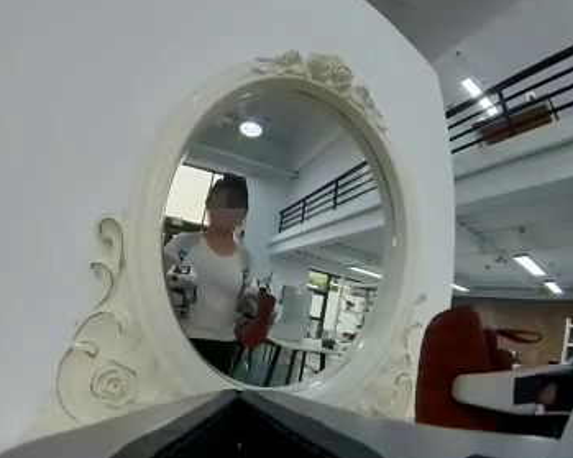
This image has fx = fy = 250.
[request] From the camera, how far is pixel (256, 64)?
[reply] 0.407m.
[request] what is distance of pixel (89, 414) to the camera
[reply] 0.200m.
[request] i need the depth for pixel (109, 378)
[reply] 0.226m.
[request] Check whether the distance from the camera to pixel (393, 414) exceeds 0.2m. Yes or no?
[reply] Yes.
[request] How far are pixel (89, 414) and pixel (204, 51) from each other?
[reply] 0.599m.
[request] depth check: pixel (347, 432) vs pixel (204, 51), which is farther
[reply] Pixel (204, 51).
